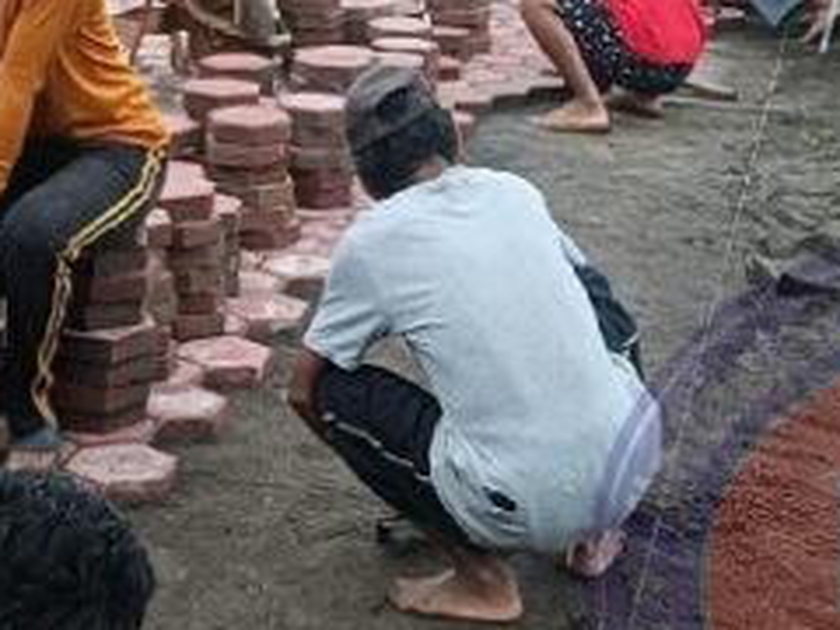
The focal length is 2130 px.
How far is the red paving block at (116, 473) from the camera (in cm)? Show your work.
Opposite edges: (67, 469), (178, 469)
Real size ≈ 24.5 cm
Size in the image = 178 - 67 = 111 px
Distance = focal length · real size / size in the image = 2130 · 24.5 / 111 = 470.1 cm
